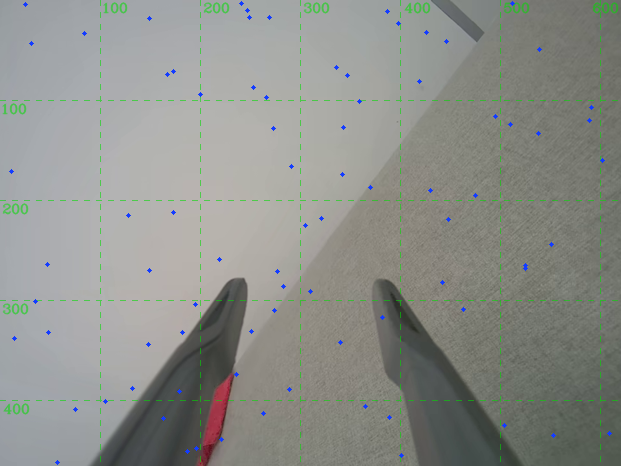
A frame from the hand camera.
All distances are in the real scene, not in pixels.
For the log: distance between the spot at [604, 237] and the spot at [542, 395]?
Around 0.074 metres, point to point.
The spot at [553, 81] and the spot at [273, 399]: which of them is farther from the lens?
The spot at [273, 399], it's more distant.
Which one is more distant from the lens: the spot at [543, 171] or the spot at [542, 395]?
Farther: the spot at [543, 171]
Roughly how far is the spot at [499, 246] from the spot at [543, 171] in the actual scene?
The distance is about 0.049 metres.
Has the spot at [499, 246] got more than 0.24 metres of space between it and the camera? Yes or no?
no
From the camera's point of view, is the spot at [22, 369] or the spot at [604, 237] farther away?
Looks like the spot at [22, 369].
